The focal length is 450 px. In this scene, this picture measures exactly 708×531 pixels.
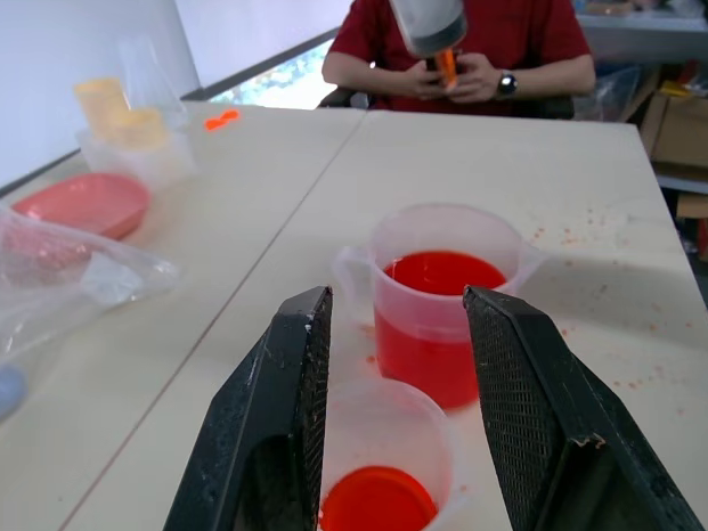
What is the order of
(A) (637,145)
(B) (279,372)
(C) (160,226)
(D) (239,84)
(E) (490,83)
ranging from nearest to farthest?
1. (B) (279,372)
2. (C) (160,226)
3. (A) (637,145)
4. (E) (490,83)
5. (D) (239,84)

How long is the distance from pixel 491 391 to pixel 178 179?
0.537 metres

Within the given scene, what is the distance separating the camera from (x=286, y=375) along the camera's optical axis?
6.7 cm

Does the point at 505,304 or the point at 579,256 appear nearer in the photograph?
the point at 505,304

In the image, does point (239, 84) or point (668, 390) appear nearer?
point (668, 390)

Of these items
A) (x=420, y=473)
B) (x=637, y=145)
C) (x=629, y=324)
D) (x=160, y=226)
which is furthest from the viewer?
(x=637, y=145)

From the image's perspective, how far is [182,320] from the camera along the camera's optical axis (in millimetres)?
375

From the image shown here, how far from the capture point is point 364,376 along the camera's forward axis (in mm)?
320

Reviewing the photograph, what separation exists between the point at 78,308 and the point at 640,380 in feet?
1.407

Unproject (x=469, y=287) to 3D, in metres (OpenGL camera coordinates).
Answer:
(0.026, -0.005, -0.104)

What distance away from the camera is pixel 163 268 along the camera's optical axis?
1.287 ft

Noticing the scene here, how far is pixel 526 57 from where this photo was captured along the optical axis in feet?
3.476

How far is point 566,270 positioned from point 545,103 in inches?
29.30

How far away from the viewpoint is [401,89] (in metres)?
1.025

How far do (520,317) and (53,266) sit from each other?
416 millimetres

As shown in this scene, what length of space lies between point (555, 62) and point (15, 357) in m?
1.124

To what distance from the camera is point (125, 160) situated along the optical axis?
509mm

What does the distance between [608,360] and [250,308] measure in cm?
27.9

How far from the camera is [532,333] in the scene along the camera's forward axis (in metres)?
0.074

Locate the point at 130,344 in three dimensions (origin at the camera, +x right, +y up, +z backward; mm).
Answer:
(-179, -63, -357)

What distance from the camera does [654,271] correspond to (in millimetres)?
386

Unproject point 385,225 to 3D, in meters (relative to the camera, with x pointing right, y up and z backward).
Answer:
(0.020, 0.026, -0.291)

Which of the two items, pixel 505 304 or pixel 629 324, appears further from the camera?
pixel 629 324
